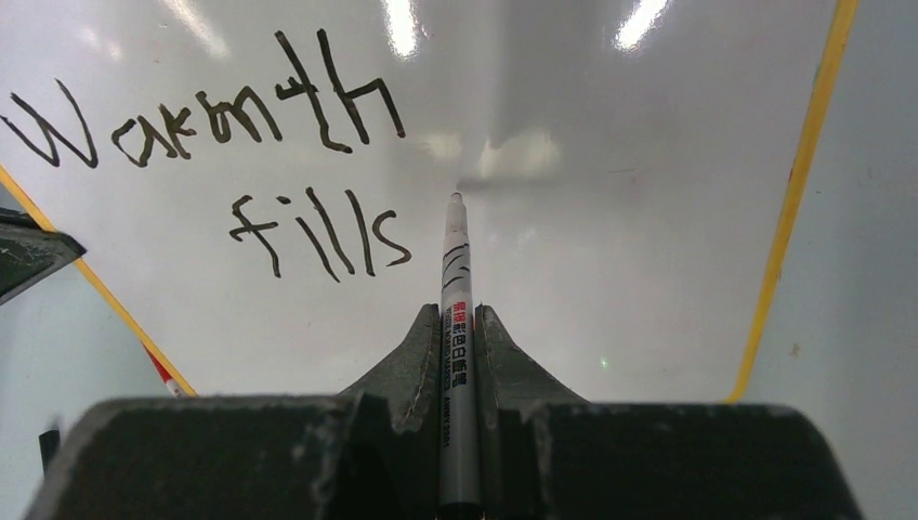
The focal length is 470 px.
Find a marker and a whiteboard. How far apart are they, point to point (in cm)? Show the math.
Marker: pixel (460, 313), depth ≈ 12.7 cm
Whiteboard: pixel (603, 114), depth ≈ 18.2 cm
Difference across the image ≈ 9.1 cm
Depth difference = 18.2 - 12.7 = 5.5 cm
Straight-line distance = √(difference across the image² + depth difference²) = √(9.1² + 5.5²) = 10.6 cm
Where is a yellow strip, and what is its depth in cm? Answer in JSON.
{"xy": [833, 59], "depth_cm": 16.5}
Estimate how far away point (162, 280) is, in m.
0.25
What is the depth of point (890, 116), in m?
0.31
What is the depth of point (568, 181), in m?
0.20
